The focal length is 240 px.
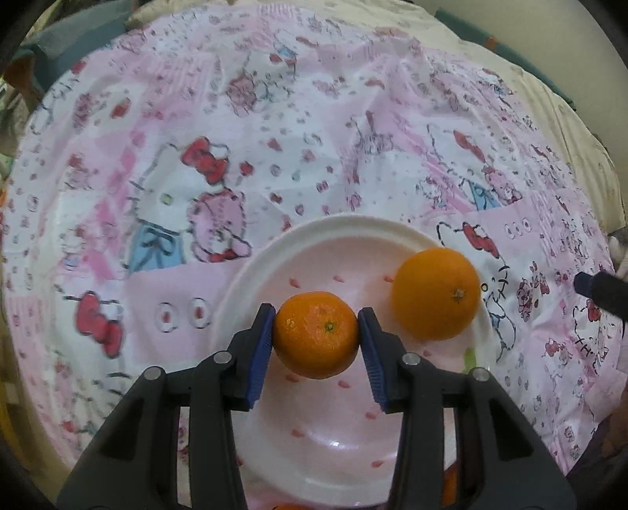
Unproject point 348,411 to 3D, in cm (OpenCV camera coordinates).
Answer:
(2.2, 10.5, 13.3)

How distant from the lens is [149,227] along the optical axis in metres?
0.147

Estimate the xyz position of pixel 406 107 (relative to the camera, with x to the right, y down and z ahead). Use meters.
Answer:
(0.128, -0.205, 0.282)

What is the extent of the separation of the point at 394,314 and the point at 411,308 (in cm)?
3.2

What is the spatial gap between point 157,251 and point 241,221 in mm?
65

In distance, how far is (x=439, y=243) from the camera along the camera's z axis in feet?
0.577

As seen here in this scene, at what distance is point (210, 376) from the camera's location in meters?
0.065

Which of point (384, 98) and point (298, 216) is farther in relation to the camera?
point (384, 98)

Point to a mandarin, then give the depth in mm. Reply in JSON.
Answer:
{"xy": [314, 334], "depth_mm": 101}

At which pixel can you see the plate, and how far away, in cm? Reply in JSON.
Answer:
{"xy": [353, 231], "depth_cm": 17.1}

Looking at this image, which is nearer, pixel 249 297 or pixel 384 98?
pixel 249 297

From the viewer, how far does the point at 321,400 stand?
0.438 ft

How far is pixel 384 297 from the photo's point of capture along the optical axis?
0.173m

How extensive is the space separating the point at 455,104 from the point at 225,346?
1.401 feet

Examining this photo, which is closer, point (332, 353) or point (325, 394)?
point (332, 353)

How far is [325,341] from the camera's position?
0.100m

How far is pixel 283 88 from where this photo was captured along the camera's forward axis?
0.246m

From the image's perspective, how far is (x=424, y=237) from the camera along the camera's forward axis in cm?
17.5

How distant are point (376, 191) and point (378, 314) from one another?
10.7cm
